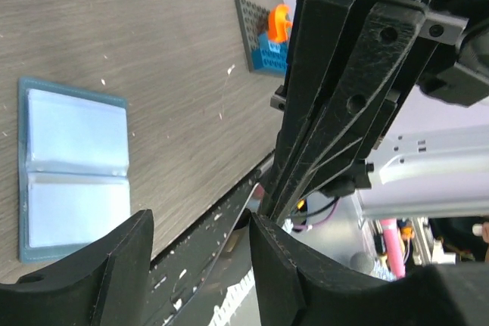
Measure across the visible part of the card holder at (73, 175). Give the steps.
Actual span: about 9.9 cm
Opposite edges: (18, 170), (128, 168)
Apparent span = sqrt((128 - 18)^2 + (170 - 168)^2) = 110 px
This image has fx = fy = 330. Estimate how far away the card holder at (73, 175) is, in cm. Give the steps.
Distance from the camera = focal length * actual span / apparent span = 330 * 9.9 / 110 = 29.7 cm
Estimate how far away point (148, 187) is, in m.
0.364
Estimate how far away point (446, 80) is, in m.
0.233
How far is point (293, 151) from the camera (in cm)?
17.6
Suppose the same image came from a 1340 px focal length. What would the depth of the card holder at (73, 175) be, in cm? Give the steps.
Distance from the camera = focal length * actual span / apparent span = 1340 * 9.9 / 110 = 120.6 cm
